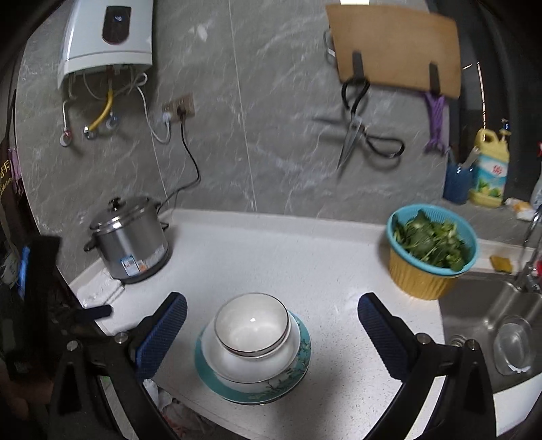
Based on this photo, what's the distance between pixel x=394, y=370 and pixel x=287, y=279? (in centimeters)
50.7 centimeters
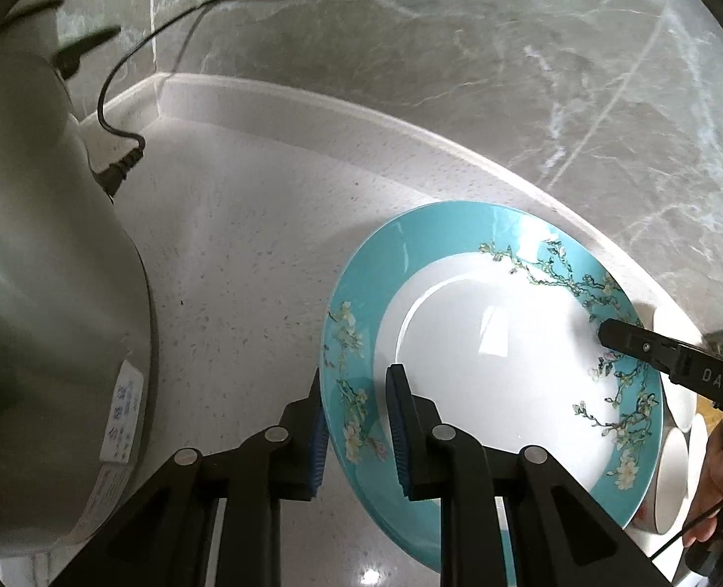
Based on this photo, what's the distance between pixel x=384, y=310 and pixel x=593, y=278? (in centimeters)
15.1 centimeters
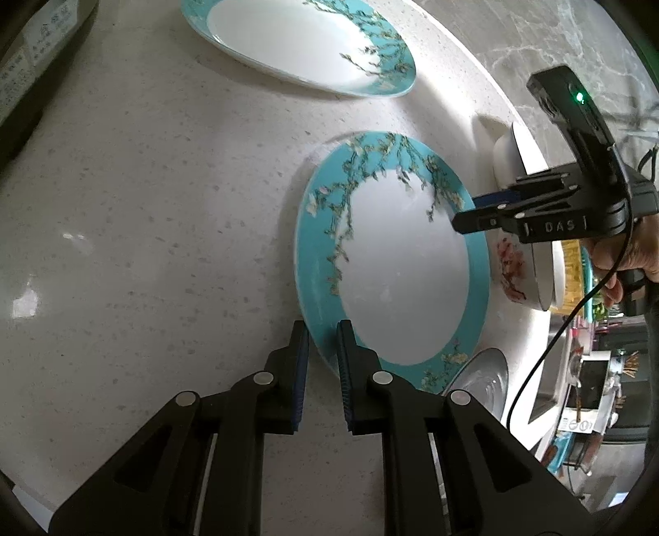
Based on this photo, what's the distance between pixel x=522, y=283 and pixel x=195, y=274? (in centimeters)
28.2 centimeters
